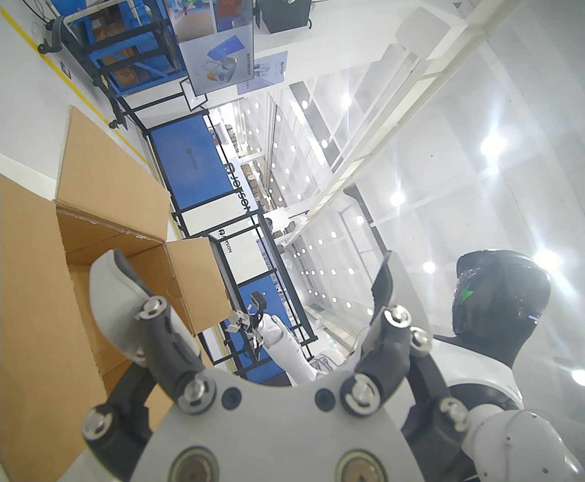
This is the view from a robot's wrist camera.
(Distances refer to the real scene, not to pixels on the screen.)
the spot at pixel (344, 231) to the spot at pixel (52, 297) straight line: 665 cm.
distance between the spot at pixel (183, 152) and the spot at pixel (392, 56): 433 cm.
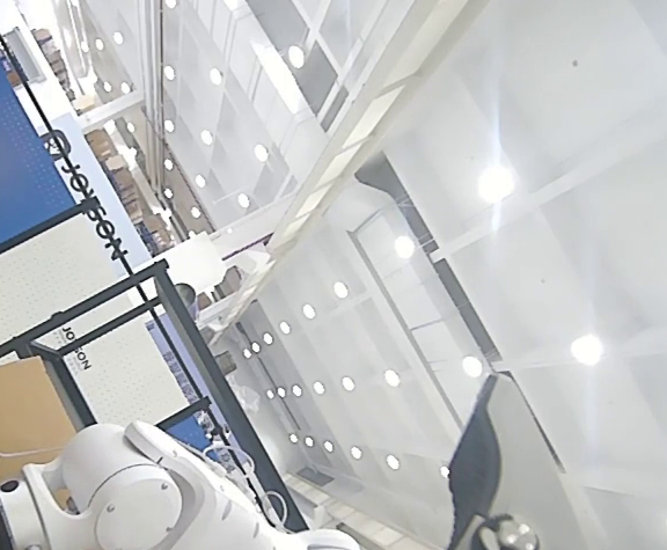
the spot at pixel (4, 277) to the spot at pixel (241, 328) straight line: 389 cm.
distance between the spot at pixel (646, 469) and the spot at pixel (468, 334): 198 cm.
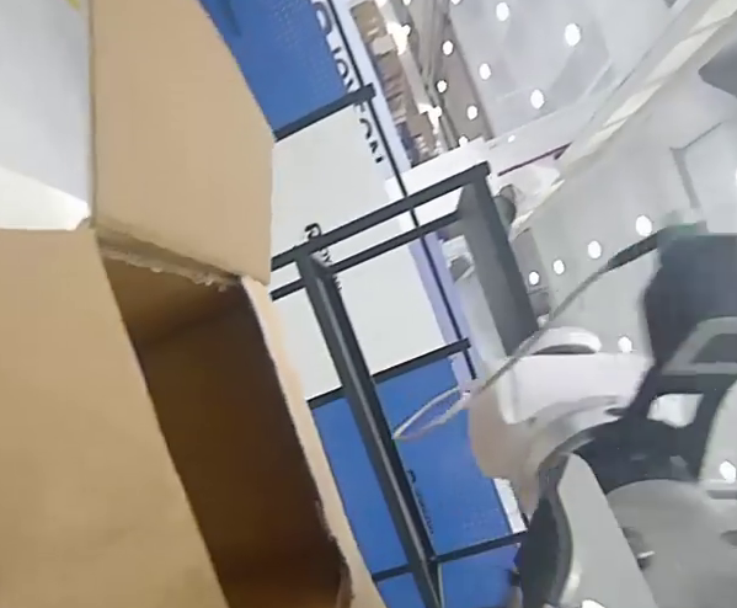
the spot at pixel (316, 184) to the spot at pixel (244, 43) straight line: 81 cm.
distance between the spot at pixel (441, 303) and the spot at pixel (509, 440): 303 cm.
